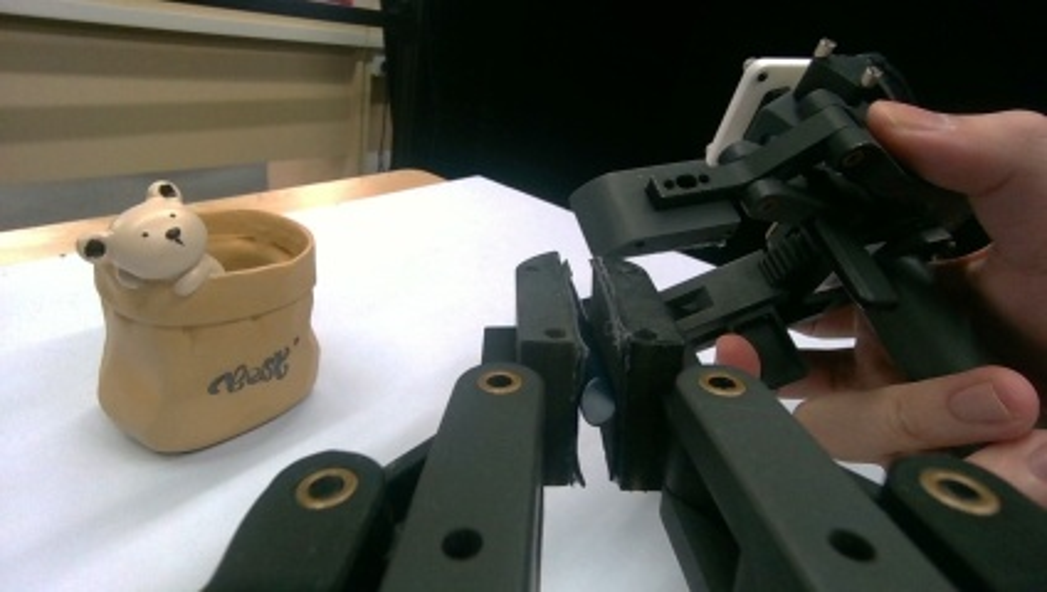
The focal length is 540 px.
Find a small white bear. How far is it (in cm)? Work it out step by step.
Pixel: (151, 245)
Edges: (119, 278), (199, 219)
Size in the image = √((199 − 119)² + (278 − 219)²) = 99 px
Actual size ≈ 3.2 cm
Distance = focal length × actual size / size in the image = 540 × 3.2 / 99 = 17.5 cm
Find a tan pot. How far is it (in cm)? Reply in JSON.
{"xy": [213, 351], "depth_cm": 19.8}
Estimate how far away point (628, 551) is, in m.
0.21
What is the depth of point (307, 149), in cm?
172.8
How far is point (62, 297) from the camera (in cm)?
29.0
